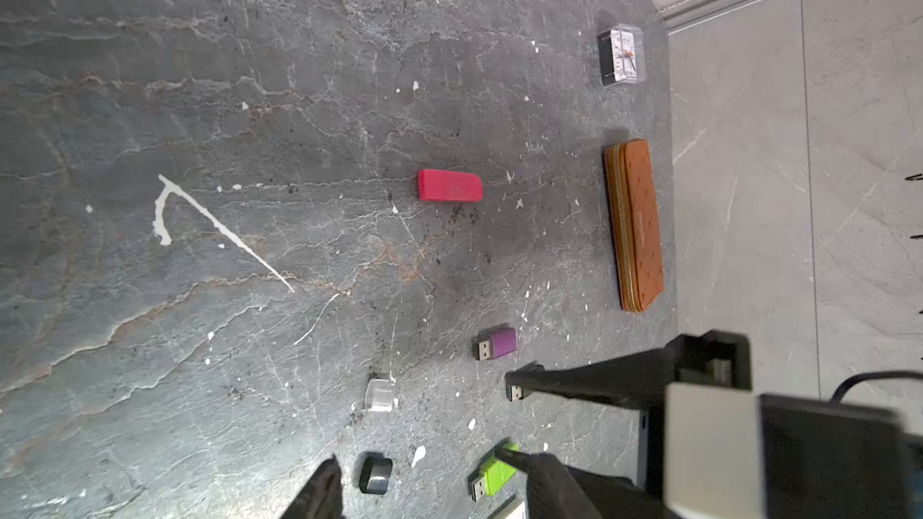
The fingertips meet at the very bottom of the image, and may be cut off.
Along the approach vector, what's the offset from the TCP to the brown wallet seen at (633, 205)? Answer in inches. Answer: Roughly 14.9 inches.
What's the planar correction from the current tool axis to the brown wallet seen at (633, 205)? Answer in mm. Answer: Move 226 millimeters right and 71 millimeters down.
